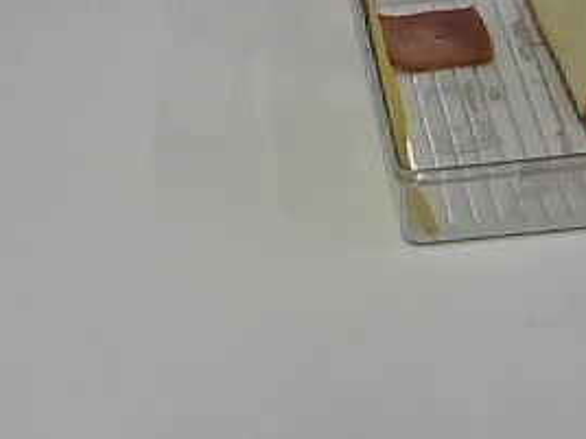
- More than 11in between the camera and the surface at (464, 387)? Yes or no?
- yes
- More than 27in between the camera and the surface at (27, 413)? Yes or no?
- no
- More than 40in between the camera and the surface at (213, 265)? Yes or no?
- no
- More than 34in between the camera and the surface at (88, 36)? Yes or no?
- no
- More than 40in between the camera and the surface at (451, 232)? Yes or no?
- no
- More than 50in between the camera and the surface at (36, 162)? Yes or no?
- no
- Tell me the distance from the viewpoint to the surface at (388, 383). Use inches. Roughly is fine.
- approximately 17in
